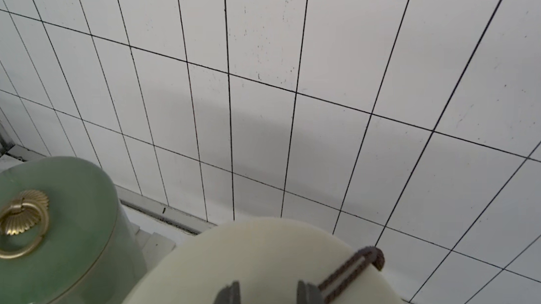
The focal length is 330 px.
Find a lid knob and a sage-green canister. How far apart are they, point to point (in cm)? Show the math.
Lid knob: at (23, 213), depth ≈ 14.8 cm
Sage-green canister: at (36, 260), depth ≈ 14.1 cm
Offset across the image ≈ 2.0 cm
Depth offset = 14.8 - 14.1 = 0.7 cm
Distance = sqrt(offset across the image^2 + depth offset^2) = sqrt(2.0^2 + 0.7^2) = 2.1 cm
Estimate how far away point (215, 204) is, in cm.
54.4
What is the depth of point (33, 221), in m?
0.147
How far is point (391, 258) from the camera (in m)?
0.450
